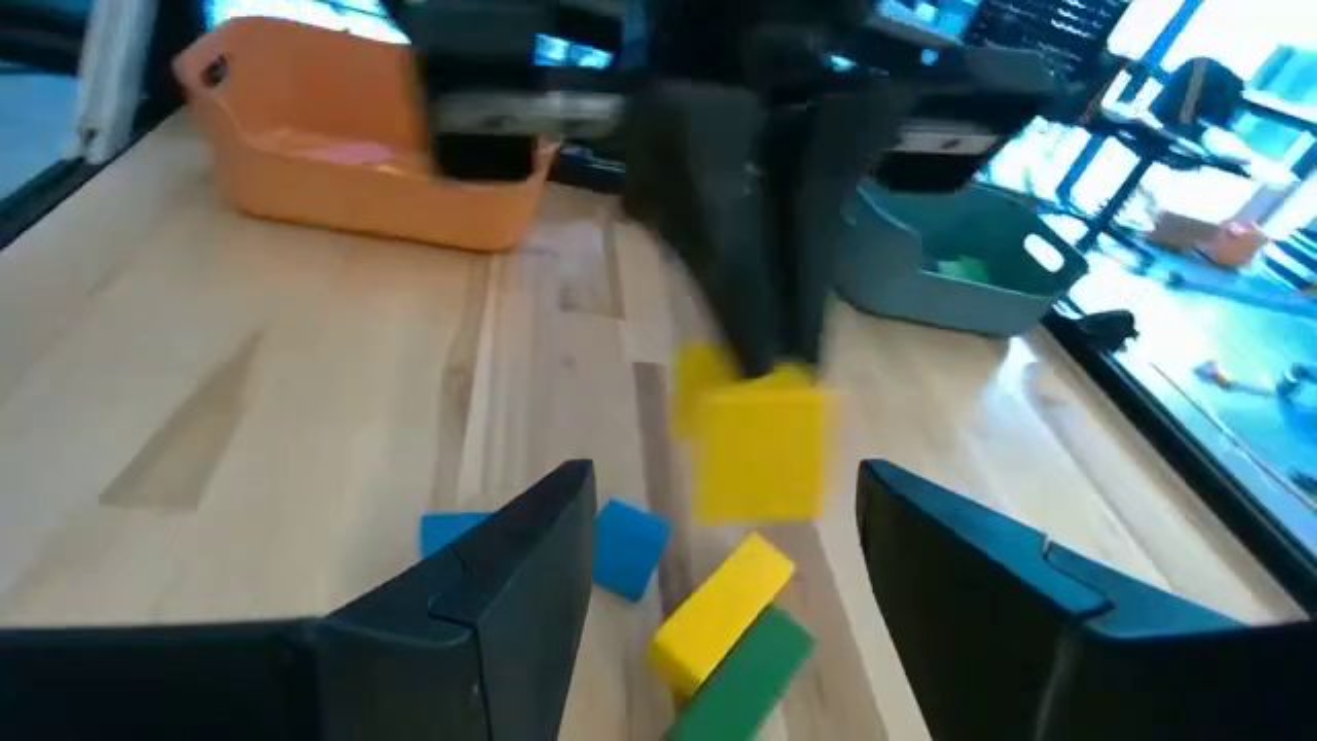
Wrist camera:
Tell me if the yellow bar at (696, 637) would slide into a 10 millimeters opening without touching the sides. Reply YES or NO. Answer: NO.
